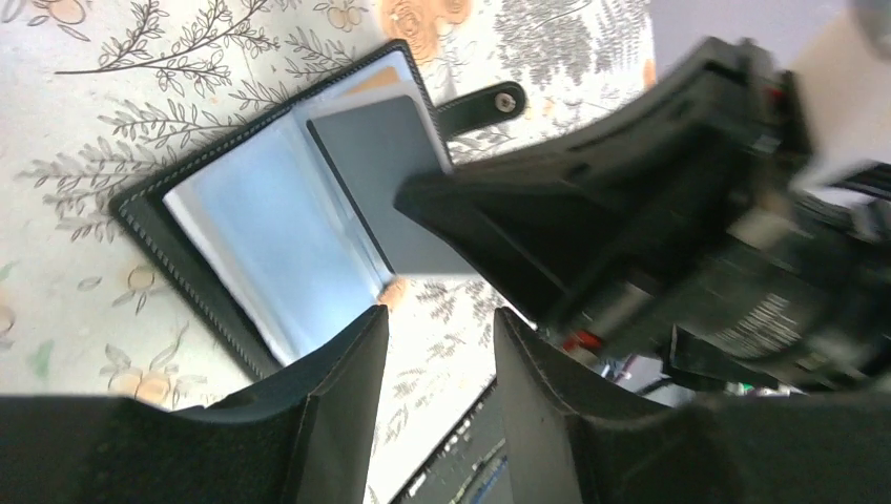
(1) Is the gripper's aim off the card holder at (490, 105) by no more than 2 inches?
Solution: Yep
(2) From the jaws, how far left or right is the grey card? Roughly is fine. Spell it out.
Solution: Left one inch
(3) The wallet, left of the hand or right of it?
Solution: Left
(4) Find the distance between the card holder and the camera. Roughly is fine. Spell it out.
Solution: Ten inches
